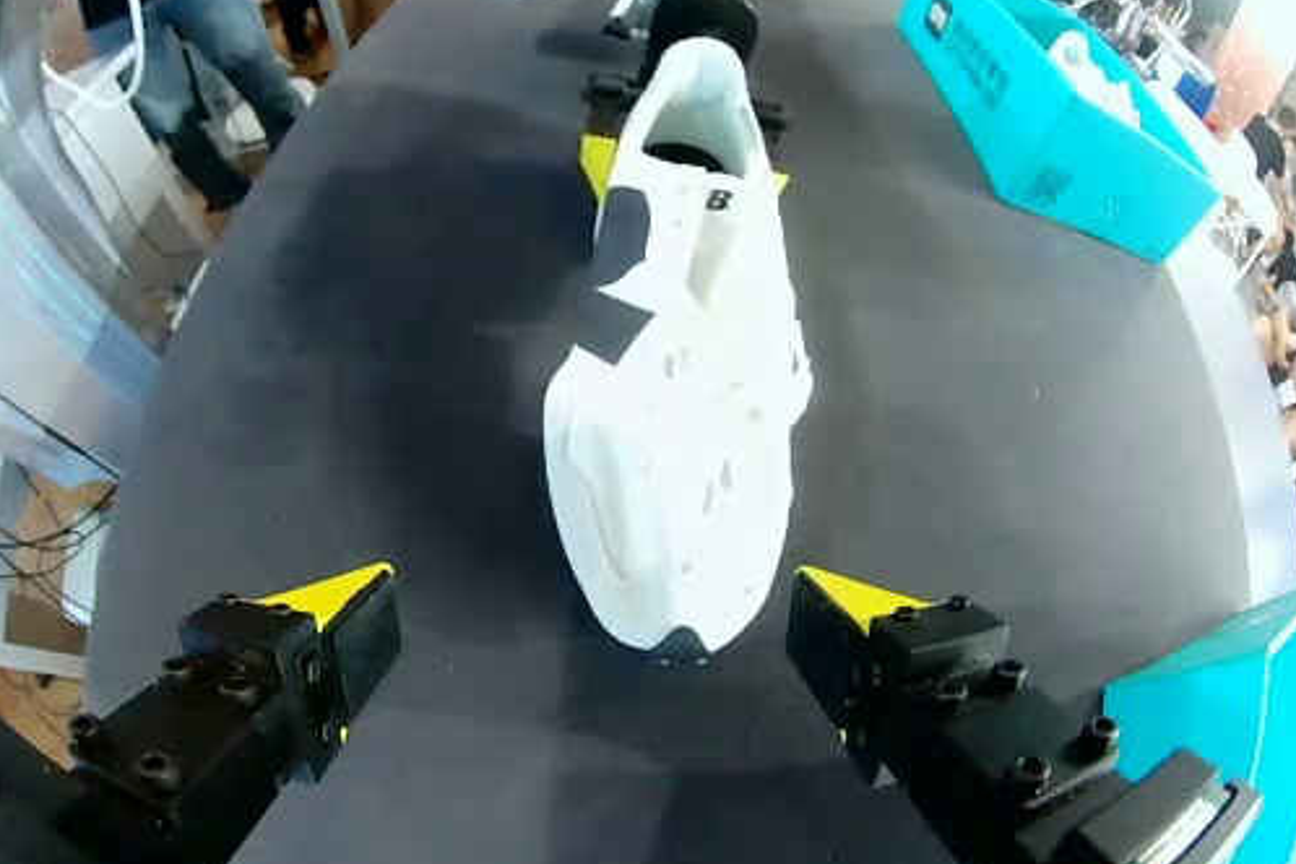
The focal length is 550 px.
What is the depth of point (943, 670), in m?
0.062
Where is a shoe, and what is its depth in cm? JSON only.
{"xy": [680, 389], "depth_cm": 20.1}
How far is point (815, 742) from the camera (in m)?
0.204
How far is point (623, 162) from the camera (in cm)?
24.7
